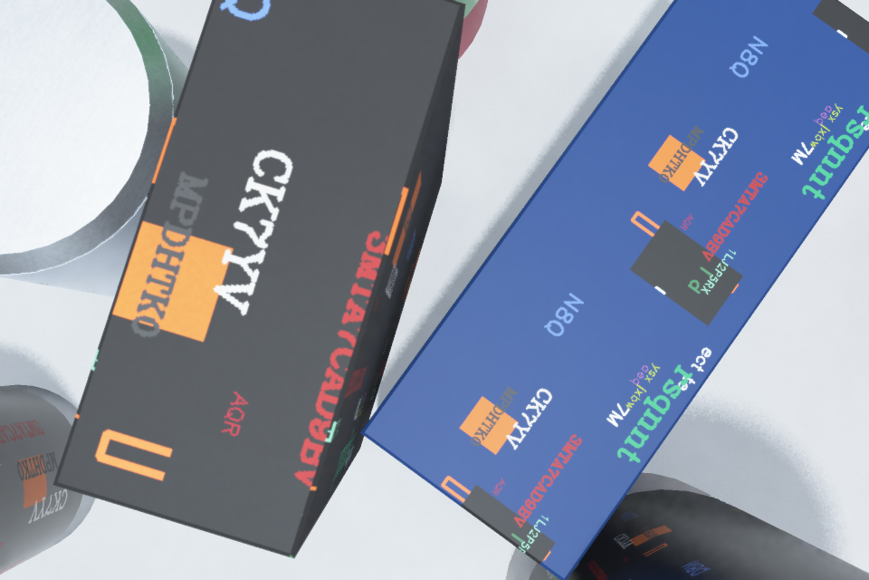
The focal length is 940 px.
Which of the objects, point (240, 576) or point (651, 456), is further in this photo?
point (240, 576)

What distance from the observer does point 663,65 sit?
0.230m

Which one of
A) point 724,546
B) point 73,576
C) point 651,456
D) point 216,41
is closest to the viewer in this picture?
point 216,41

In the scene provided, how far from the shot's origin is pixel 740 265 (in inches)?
8.95

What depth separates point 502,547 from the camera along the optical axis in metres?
0.311

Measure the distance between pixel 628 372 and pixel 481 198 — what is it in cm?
11.0

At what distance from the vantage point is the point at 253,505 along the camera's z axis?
0.147m

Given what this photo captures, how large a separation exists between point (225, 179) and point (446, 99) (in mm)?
53

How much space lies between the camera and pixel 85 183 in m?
0.206

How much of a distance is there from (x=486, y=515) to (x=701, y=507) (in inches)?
2.34

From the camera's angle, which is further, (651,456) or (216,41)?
(651,456)

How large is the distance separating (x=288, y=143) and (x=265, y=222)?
13 millimetres

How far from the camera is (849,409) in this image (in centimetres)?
31.5

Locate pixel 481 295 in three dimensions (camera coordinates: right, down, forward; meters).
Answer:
(0.011, 0.001, 0.226)

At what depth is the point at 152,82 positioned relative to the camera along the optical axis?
0.683 ft

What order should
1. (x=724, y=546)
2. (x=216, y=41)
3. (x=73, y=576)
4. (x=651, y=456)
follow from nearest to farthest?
1. (x=216, y=41)
2. (x=724, y=546)
3. (x=651, y=456)
4. (x=73, y=576)

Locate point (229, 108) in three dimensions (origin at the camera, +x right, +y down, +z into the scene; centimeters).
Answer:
(-3.3, -2.9, 15.0)

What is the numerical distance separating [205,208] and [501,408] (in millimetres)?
100

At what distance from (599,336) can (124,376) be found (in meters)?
0.118

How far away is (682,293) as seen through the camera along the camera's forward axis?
0.744 ft

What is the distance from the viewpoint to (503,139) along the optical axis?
0.319 meters

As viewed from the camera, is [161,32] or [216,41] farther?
[161,32]

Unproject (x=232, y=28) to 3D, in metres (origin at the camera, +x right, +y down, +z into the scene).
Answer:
(-0.033, -0.042, 0.151)
